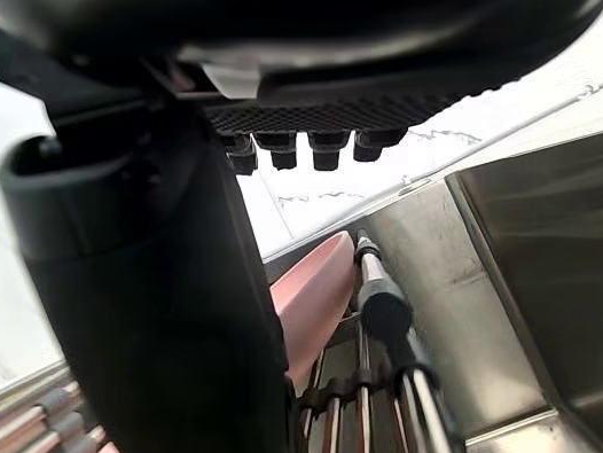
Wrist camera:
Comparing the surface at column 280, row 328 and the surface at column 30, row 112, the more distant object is the surface at column 30, row 112.
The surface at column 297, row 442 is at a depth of 84 mm.
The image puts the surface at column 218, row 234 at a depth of 62 mm.
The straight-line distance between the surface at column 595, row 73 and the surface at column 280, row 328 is 475 mm.
